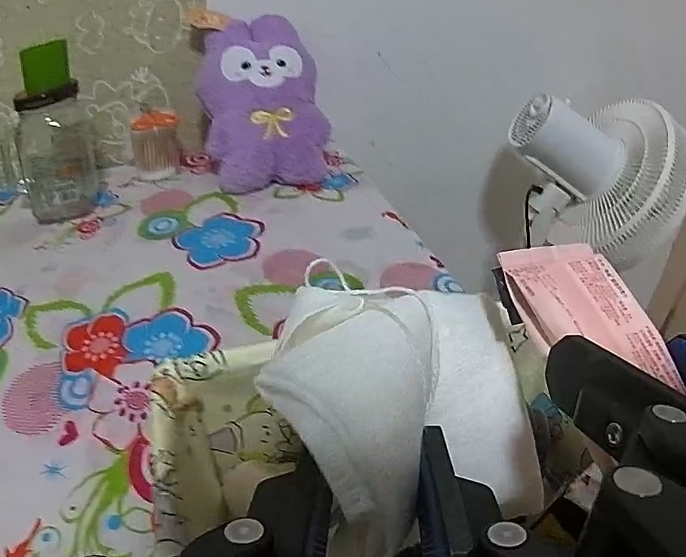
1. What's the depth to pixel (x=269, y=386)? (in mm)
103 mm
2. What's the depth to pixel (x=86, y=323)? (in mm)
346 mm
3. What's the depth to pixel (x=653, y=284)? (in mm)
1125 mm
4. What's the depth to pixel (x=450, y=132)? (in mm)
742 mm
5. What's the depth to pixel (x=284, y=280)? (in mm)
398 mm
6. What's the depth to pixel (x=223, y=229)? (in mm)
460 mm
